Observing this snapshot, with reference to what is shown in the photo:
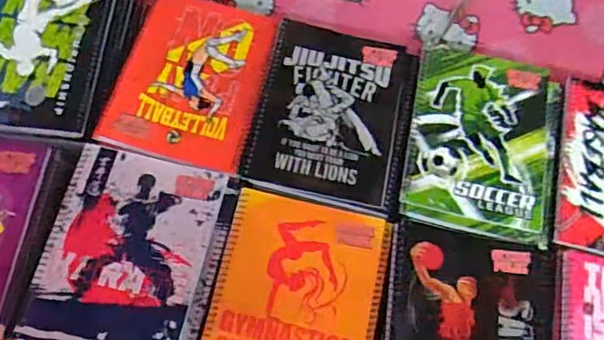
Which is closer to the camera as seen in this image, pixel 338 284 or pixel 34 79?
pixel 338 284

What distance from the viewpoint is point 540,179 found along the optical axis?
1.874ft

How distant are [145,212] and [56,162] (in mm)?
106

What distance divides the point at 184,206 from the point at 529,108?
38.5cm

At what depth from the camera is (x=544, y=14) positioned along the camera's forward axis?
713mm

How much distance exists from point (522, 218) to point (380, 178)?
148 mm

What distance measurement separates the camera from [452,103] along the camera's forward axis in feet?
1.962

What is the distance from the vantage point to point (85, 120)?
0.579 meters

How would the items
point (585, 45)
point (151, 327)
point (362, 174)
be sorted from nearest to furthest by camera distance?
point (151, 327) → point (362, 174) → point (585, 45)

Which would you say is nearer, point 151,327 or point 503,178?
point 151,327

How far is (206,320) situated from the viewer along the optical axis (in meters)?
0.509

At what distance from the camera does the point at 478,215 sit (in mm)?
556

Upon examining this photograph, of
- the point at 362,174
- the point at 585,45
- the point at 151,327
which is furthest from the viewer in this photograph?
the point at 585,45

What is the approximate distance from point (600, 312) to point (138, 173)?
1.549 ft

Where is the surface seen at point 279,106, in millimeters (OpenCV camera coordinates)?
(-24, -68, 585)

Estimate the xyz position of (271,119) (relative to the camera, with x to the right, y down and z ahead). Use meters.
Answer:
(-0.032, -0.053, 0.577)

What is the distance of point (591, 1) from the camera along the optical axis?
72.2 centimetres

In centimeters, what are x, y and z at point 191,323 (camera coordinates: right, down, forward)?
(-10.4, 14.4, 51.3)

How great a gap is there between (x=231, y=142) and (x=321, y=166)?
0.098 meters

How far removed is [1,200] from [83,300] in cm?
13.3

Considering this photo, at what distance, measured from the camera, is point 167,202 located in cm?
54.6

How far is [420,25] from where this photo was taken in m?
0.700
